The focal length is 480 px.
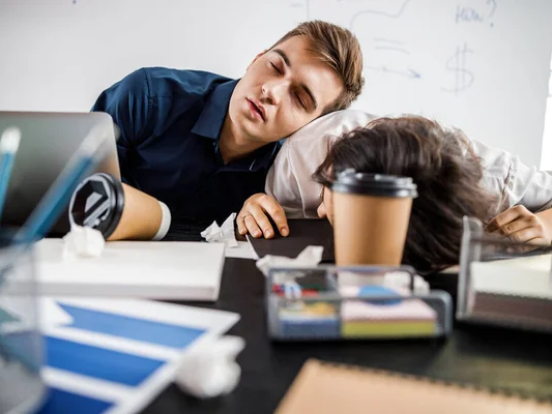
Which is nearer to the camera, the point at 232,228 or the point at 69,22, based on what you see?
the point at 232,228

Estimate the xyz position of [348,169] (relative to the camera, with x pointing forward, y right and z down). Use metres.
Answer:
(0.61, 0.09, -0.05)

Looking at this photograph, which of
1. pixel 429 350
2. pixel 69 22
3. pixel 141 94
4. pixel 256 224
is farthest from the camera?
pixel 69 22

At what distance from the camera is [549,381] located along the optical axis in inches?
12.5

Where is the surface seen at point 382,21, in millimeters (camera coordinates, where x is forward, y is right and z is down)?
(1874, 414, -721)

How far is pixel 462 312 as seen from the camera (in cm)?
41

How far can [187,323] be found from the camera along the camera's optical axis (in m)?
0.39

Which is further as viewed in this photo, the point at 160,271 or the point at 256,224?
the point at 256,224

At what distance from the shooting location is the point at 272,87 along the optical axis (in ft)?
3.32

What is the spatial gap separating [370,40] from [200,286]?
1.67 meters

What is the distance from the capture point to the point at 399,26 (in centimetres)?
188

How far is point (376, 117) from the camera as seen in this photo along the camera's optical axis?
1.09 m

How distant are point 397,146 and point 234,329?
1.11 ft

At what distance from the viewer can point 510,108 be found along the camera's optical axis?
196 cm

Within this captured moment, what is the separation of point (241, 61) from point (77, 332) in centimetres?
164

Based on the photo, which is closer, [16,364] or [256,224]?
[16,364]

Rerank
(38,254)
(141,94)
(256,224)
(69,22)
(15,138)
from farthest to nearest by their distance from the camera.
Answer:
(69,22), (141,94), (256,224), (38,254), (15,138)

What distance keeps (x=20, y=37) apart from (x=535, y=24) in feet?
6.47

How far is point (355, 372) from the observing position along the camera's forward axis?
0.31 meters

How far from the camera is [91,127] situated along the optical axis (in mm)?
670

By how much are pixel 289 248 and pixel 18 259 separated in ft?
1.36

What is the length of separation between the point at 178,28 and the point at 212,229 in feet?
4.26

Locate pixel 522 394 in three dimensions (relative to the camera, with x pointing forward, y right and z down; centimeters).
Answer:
(30, 15, 12)
